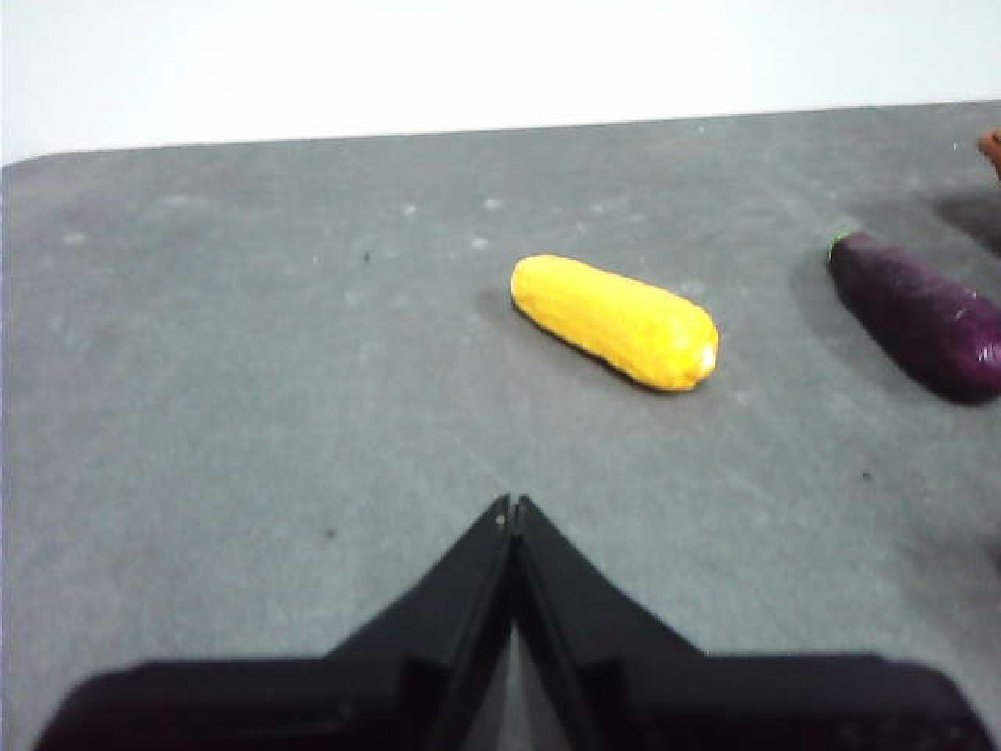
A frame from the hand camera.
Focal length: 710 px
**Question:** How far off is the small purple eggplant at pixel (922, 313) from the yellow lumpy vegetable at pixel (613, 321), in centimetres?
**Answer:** 14.9

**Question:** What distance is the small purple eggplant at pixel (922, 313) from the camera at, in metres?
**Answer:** 0.346

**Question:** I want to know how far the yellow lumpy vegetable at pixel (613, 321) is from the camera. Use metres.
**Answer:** 0.347

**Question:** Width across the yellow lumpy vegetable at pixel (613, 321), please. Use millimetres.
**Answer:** 43

